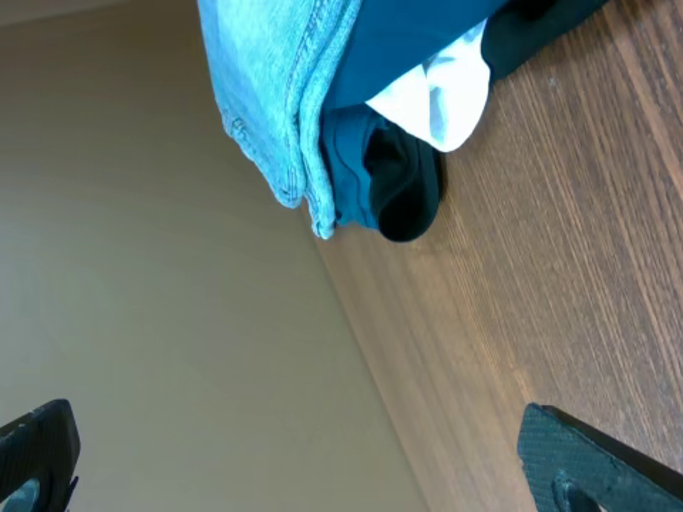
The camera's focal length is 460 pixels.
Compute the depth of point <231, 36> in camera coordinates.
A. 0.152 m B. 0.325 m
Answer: B
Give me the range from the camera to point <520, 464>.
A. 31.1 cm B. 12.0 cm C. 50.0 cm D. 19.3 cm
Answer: A
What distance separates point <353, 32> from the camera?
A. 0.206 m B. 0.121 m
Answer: A
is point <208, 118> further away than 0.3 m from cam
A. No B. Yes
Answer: B
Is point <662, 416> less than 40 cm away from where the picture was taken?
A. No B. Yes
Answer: B
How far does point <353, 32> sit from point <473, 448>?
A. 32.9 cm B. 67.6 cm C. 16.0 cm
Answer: A
